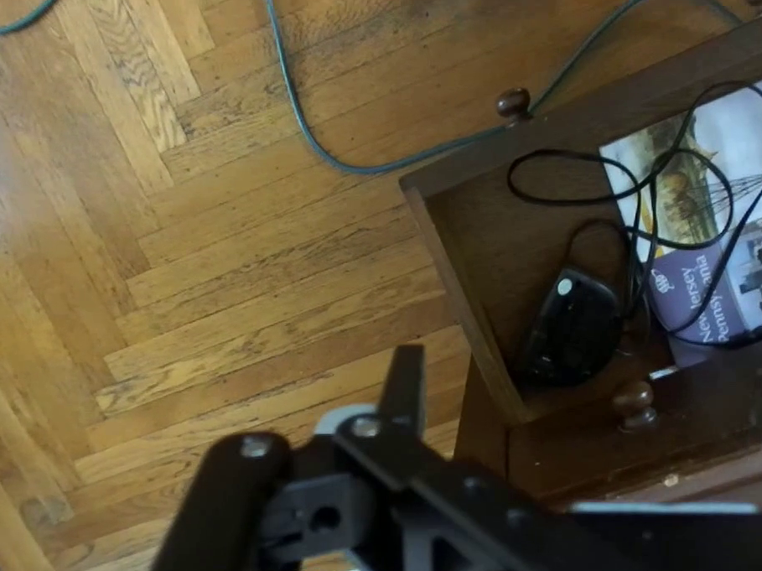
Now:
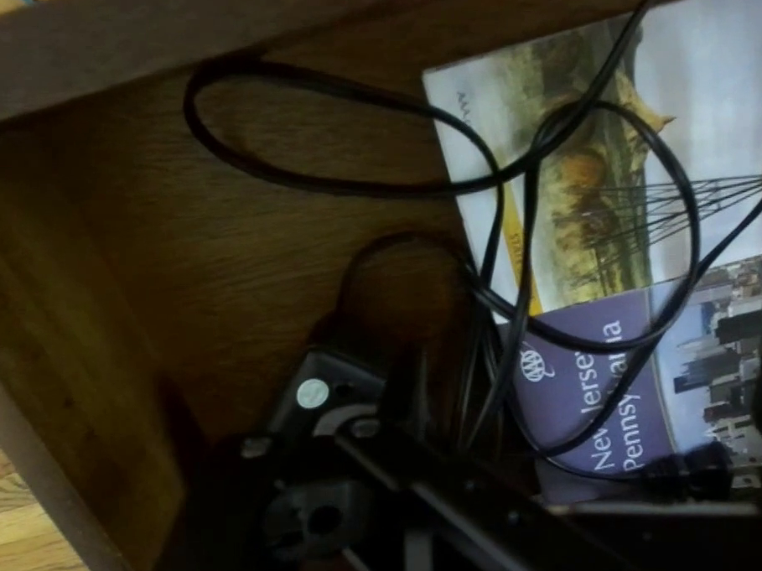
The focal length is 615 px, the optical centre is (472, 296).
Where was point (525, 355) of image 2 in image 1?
[657, 277]
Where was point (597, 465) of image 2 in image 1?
[704, 339]
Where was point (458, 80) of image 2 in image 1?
[615, 148]
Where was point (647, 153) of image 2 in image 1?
[706, 170]
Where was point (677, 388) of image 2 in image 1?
[742, 291]
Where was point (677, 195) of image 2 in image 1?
[724, 188]
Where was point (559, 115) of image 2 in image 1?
[661, 157]
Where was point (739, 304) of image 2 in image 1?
out of view
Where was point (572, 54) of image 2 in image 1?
[665, 130]
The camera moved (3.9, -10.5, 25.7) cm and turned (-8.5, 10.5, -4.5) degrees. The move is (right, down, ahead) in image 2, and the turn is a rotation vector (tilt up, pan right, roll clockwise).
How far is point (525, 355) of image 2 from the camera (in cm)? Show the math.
In image 1: (657, 277)
Lens distortion: small
Without the rotation = (657, 277) rotated by (8.5, -10.5, 4.5) degrees = (545, 197)
Disparity in y = 197 - 355 = -158 px
Pixels from centre = 197 - 296 = -99 px
Depth = (focal length * move down - pixels from centre * move ahead) / disparity = (615 * (-10.5) - (-99) * 25.7) / (-158) = (-6457.5 - (-2544.3)) / (-158) = -3913.2 / (-158) = 24.8 cm
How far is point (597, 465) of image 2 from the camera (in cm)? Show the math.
In image 1: (704, 339)
Lens distortion: small
Without the rotation = (704, 339) rotated by (8.5, -10.5, 4.5) degrees = (582, 260)
Disparity in y = 260 - 465 = -205 px
Pixels from centre = 260 - 296 = -36 px
Depth = (focal length * move down - pixels from centre * move ahead) / disparity = (615 * (-10.5) - (-36) * 25.7) / (-205) = (-6457.5 - (-925.2)) / (-205) = -5532.3 / (-205) = 27.0 cm
